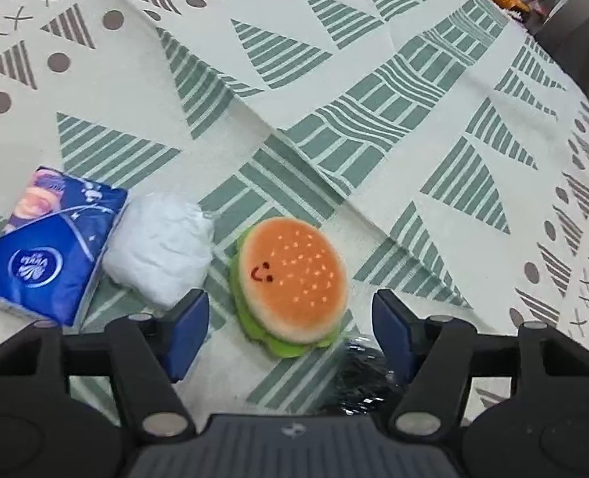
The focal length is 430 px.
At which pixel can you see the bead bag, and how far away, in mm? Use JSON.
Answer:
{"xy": [361, 379], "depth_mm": 197}

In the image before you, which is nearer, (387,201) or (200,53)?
(387,201)

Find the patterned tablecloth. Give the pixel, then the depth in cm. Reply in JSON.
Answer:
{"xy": [325, 51], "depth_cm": 30.2}

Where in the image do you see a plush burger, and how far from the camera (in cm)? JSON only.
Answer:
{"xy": [291, 285], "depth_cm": 18.0}

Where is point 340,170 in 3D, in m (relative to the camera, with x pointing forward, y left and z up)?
(0.239, -0.026, 0.038)

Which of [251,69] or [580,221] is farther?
[580,221]

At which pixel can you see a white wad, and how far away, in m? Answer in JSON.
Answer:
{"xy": [159, 251], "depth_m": 0.170}

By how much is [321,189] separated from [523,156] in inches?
7.65

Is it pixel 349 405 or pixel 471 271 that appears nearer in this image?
pixel 349 405

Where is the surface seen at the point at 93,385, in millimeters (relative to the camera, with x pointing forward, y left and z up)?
(159, 83, -63)

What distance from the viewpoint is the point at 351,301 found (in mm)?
216

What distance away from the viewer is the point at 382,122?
28.0cm

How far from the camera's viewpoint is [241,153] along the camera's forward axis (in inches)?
9.23

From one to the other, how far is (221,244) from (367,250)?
0.249 feet

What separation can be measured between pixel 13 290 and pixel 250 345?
0.11 metres

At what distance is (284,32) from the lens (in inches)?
11.76

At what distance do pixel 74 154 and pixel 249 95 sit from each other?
0.11m

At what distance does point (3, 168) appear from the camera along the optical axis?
0.20m

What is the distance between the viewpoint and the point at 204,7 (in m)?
0.29

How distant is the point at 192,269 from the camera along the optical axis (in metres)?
0.18

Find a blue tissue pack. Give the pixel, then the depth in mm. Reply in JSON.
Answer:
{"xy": [55, 251], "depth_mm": 163}

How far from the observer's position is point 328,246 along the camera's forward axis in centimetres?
19.8
